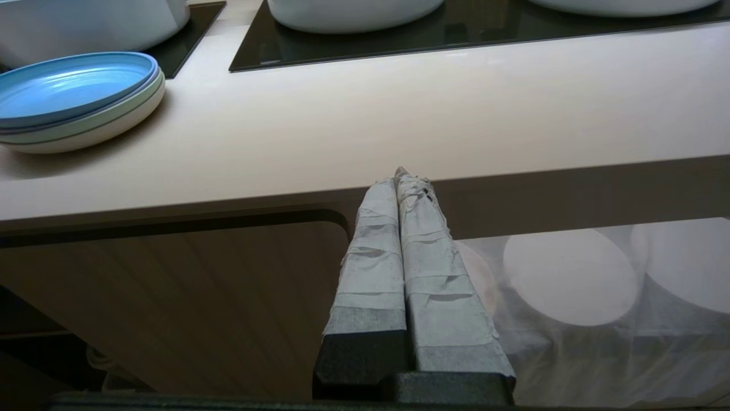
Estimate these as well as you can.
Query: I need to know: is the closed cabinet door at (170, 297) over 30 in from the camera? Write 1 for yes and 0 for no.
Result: 0
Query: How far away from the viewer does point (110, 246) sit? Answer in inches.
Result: Estimated at 13.9 in.
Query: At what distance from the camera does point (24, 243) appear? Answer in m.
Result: 0.352 m or so.
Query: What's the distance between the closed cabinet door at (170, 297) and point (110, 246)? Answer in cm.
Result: They're about 9.8 cm apart.
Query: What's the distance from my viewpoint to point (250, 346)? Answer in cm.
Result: 52.7 cm or so.
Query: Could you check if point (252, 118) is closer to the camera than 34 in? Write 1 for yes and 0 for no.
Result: 1
